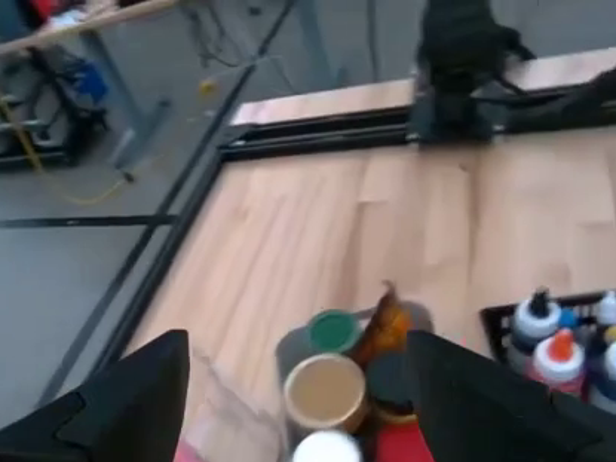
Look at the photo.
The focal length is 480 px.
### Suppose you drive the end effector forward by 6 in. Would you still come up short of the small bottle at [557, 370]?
Yes

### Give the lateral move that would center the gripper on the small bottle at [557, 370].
Right by 191 mm

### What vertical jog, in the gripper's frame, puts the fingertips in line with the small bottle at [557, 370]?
Down by 116 mm

